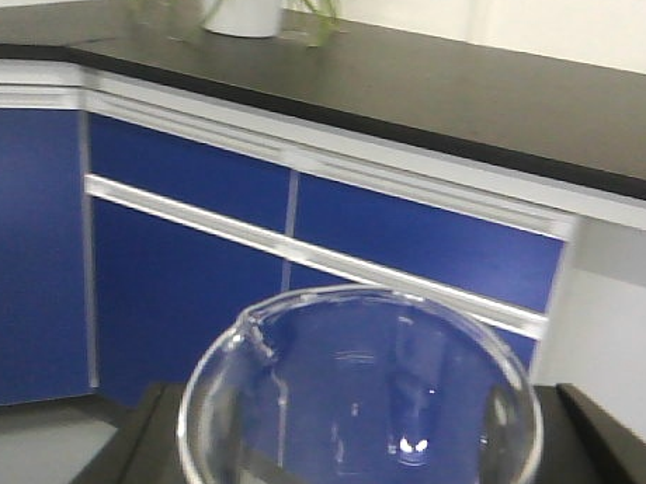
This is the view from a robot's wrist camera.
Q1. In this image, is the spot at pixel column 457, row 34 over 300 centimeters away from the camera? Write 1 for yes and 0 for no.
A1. 0

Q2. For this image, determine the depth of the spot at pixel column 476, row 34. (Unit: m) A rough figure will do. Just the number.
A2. 1.51

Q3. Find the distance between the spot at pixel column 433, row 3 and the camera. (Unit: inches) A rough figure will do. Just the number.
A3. 60

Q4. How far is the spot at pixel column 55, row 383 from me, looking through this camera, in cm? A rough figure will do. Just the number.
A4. 139

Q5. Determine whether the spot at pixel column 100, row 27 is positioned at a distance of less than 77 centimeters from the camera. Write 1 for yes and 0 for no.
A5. 0

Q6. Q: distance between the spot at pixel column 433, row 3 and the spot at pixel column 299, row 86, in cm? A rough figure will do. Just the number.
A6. 66

